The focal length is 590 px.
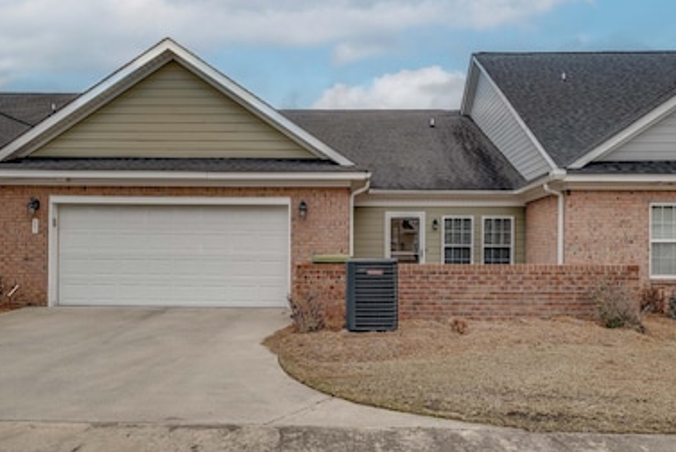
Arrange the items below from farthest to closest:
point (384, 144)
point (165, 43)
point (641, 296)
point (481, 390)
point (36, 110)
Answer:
1. point (36, 110)
2. point (384, 144)
3. point (165, 43)
4. point (641, 296)
5. point (481, 390)

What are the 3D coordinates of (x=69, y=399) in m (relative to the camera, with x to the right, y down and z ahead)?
(-2.65, 1.71, 5.76)

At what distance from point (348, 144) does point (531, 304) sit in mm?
8980

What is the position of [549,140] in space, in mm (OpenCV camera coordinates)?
(5125, -2046, 14223)

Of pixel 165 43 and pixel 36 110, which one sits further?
pixel 36 110

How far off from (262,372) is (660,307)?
8.65 m

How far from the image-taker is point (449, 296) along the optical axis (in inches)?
400

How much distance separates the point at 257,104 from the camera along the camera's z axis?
44.3ft

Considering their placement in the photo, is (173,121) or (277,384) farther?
(173,121)

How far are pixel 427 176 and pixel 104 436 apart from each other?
40.5 ft

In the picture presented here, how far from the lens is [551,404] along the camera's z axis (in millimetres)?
5394

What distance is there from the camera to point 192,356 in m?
7.79

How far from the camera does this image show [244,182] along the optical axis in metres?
12.9

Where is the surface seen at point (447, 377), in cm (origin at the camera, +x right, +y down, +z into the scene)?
(120, 166, 634)

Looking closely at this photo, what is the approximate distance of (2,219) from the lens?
13079mm

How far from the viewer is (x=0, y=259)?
42.8 feet

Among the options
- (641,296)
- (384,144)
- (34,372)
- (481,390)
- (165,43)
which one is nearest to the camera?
(481,390)

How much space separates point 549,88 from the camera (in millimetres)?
17173

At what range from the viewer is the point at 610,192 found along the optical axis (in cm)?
1259

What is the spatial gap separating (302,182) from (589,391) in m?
8.28

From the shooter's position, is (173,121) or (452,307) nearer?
(452,307)

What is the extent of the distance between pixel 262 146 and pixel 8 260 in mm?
6160

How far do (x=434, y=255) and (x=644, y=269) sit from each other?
498 cm
